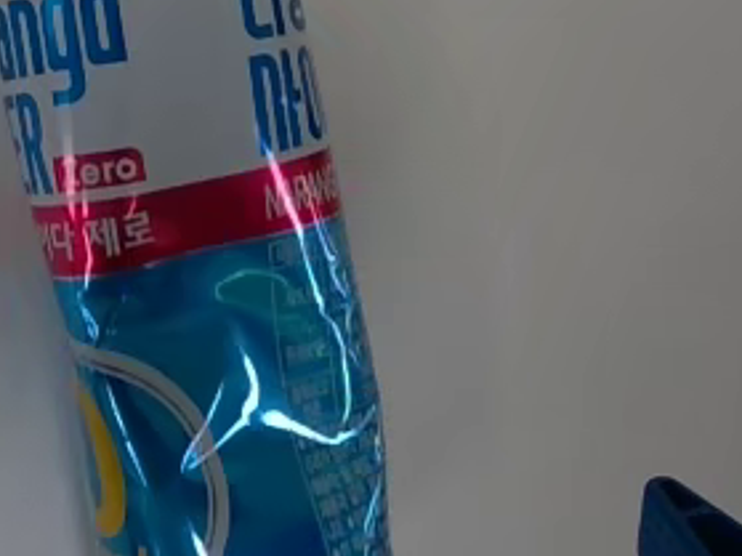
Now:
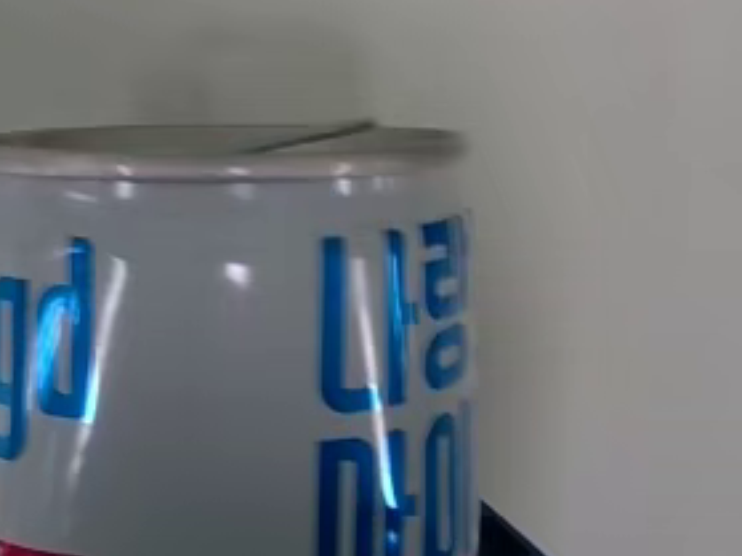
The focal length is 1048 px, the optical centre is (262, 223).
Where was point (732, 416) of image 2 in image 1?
[508, 136]
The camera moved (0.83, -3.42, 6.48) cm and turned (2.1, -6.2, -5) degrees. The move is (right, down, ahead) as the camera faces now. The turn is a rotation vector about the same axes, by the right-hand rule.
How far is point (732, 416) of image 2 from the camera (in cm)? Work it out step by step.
Match in image 1: (508, 136)
Lens distortion: small
Without the rotation = (508, 136) rotated by (-2.1, 6.2, 5) degrees = (636, 200)
Shift in y = 200 - 416 = -216 px
Pixels from centre = 200 - 223 = -23 px
Depth = (focal length × move down - pixels from centre × move ahead) / shift = (1048 × (-3.42) - (-23) × 6.48) / (-216) = (-3584.16 - (-149.04)) / (-216) = -3435.12 / (-216) = 15.9 cm
